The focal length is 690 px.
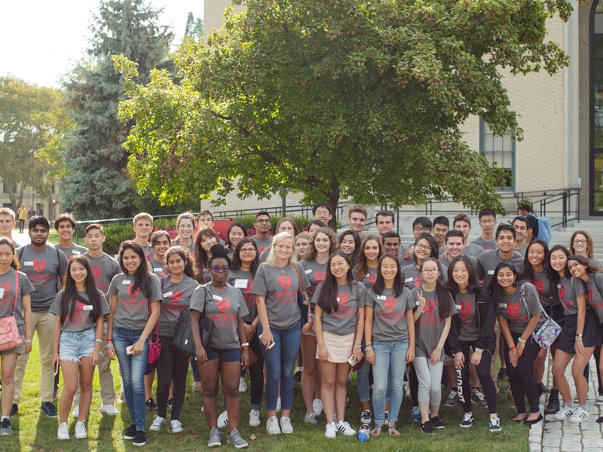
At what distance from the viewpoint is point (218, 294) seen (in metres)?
6.18

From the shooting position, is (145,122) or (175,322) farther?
(145,122)

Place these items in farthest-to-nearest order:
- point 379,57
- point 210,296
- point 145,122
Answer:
1. point 145,122
2. point 379,57
3. point 210,296

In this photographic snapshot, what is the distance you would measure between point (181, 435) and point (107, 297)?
1.45m

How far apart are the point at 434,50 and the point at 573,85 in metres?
15.2

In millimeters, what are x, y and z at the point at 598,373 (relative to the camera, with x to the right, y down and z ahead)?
(3000, 1487, 6941)

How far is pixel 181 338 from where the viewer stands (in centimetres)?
619

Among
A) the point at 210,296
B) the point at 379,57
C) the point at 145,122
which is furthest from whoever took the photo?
the point at 145,122

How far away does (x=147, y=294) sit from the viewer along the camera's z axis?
6.24 meters

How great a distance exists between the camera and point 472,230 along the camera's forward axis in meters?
20.5

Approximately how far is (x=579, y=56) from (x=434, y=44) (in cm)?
1663

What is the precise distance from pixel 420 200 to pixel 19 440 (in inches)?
267

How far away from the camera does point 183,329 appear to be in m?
6.22

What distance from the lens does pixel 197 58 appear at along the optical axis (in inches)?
424

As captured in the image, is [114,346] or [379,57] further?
[379,57]

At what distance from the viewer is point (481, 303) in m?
6.75

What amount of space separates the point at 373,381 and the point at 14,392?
11.8ft

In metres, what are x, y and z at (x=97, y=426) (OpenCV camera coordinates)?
(-1.93, 1.90, 6.56)

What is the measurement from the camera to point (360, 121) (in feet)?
31.5

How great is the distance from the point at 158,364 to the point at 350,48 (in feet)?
17.3

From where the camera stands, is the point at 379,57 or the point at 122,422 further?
the point at 379,57

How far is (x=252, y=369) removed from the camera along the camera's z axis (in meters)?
6.78

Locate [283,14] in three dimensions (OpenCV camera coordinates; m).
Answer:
(-0.25, -2.95, 9.64)
